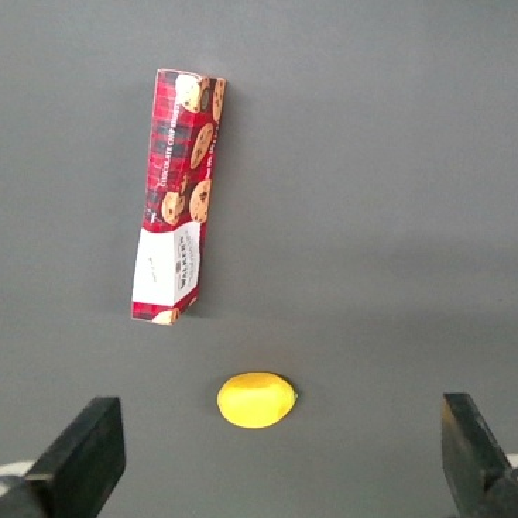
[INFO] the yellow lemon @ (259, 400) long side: 8.1 cm
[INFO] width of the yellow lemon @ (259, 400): 5.7 cm
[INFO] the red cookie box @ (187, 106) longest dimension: 22.6 cm
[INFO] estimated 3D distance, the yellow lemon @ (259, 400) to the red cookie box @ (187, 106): 30.7 cm
